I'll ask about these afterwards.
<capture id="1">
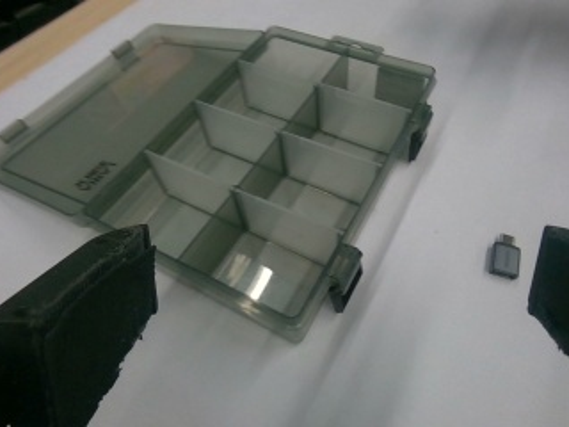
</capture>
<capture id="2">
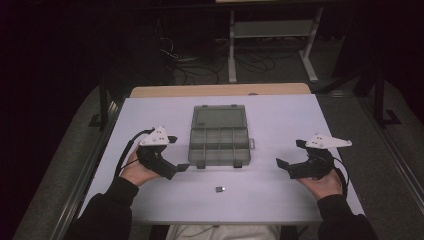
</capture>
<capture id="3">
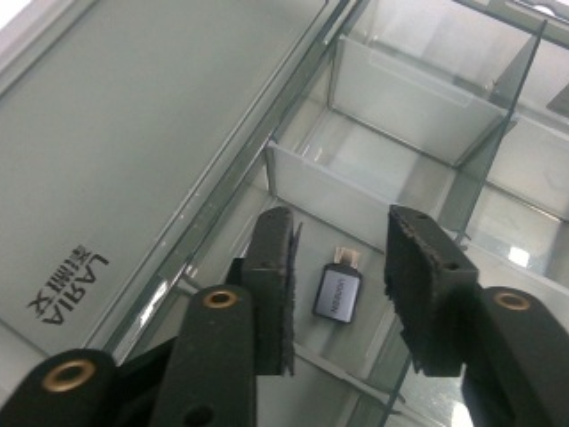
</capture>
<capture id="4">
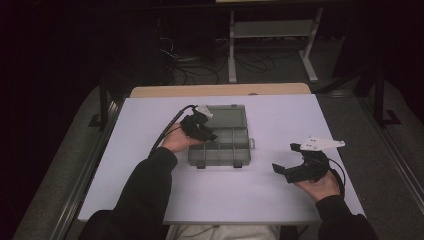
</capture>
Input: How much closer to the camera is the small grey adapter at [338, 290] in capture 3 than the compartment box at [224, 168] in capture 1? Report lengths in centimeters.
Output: 12.8 cm
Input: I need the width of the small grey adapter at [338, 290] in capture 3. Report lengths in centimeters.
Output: 1.3 cm
